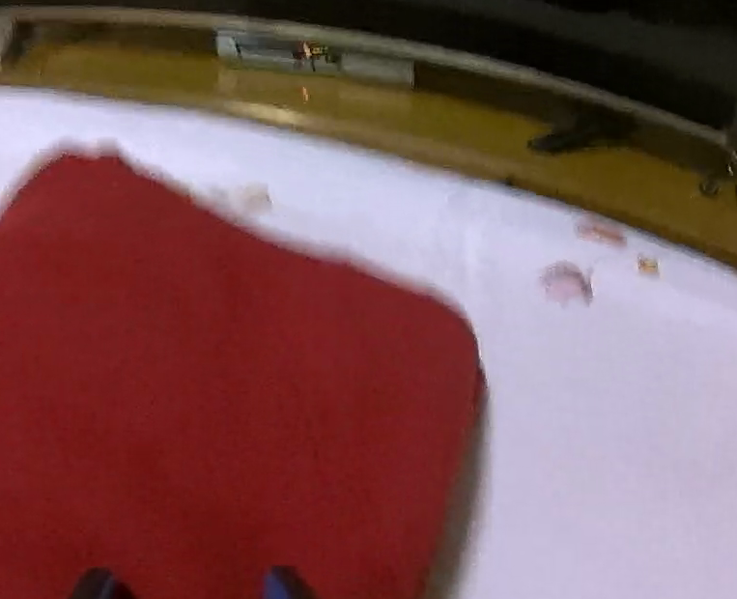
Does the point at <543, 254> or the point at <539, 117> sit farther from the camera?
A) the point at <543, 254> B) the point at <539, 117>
B
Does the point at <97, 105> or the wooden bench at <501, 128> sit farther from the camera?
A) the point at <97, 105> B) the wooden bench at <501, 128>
B
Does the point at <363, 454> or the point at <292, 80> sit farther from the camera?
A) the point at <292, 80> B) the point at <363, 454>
A
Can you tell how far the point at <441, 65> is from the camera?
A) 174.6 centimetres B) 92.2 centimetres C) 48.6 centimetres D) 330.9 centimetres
B
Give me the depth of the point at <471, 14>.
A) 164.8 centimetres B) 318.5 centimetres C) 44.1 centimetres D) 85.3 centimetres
D
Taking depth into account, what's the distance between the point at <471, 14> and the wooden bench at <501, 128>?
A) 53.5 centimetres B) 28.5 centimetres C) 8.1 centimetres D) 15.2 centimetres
D
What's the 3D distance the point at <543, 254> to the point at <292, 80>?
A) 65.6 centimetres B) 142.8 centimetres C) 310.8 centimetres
A
